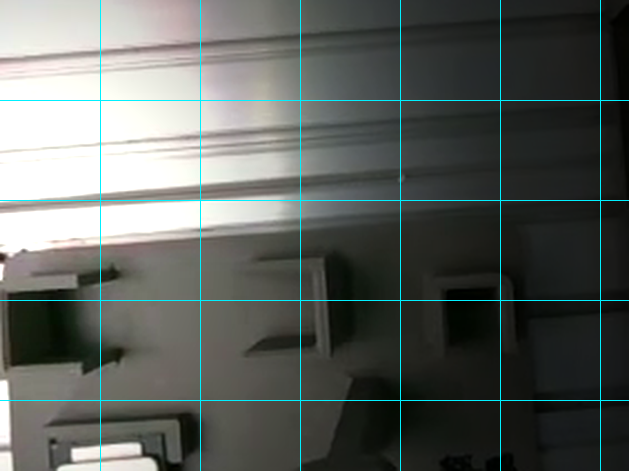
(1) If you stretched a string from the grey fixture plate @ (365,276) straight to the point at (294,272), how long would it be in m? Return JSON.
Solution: {"result_m": 0.029}
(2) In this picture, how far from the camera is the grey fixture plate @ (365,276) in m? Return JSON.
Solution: {"result_m": 0.369}
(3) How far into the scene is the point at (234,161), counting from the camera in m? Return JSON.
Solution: {"result_m": 0.378}
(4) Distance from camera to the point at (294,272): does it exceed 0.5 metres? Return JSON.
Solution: {"result": false}
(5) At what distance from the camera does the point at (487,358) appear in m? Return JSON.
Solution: {"result_m": 0.363}
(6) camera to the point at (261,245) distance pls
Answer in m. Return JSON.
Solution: {"result_m": 0.372}
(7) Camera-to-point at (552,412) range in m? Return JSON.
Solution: {"result_m": 0.364}
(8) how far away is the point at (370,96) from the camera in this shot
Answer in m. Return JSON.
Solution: {"result_m": 0.370}
